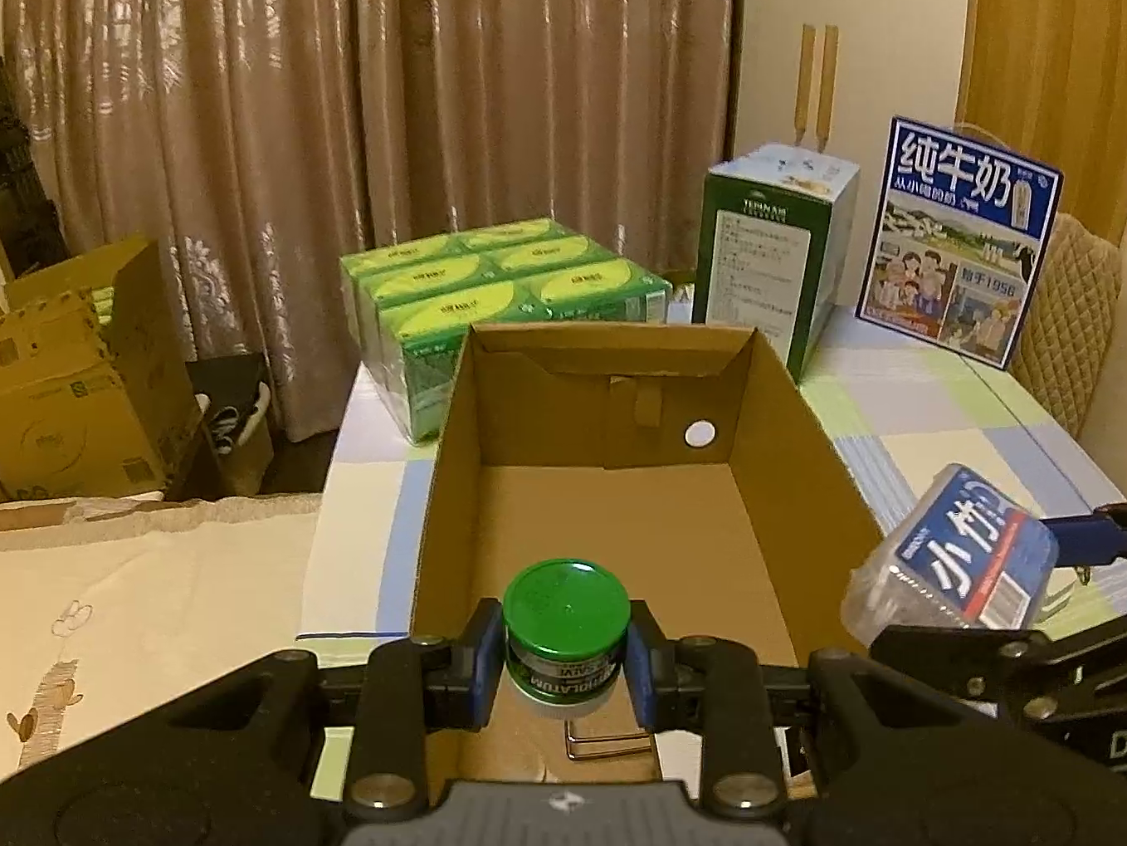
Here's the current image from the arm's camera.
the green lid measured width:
0.028m
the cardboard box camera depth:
0.363m
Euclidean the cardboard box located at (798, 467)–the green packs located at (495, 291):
0.311m
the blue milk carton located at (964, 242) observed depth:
0.606m
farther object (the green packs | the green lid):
the green packs
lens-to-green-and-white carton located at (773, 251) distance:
0.535m
